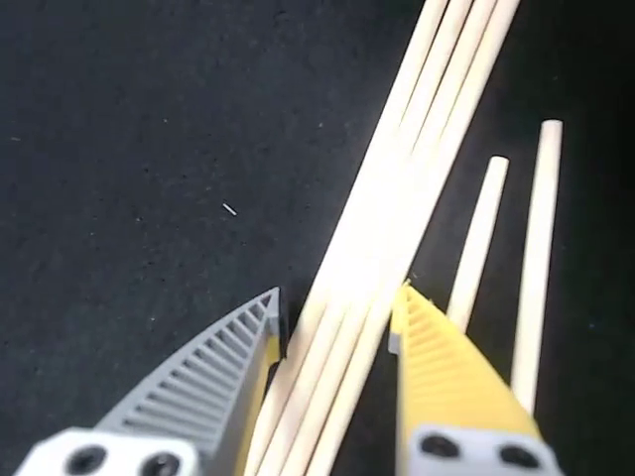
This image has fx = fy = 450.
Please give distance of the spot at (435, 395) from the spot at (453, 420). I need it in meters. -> 0.008
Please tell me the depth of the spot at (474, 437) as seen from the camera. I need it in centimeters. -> 7.8
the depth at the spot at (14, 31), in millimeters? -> 170
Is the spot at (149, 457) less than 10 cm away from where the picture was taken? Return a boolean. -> True
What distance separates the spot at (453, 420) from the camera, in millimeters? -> 85
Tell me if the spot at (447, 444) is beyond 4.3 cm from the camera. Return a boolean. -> True
